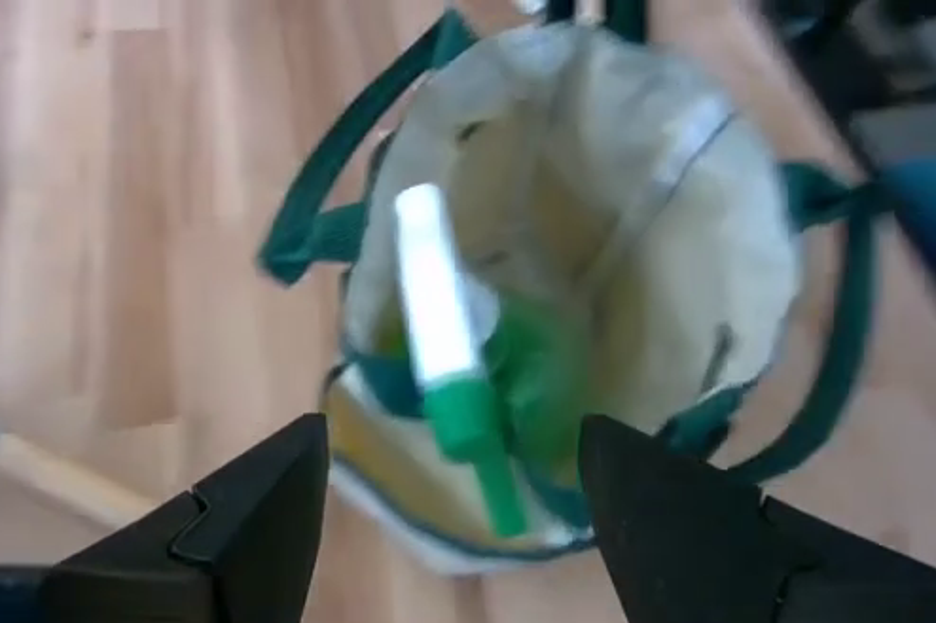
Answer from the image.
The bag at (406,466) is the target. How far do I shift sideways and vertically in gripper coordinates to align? left 0.8 centimeters / down 4.9 centimeters
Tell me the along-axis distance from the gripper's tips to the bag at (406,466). 7.7 centimeters
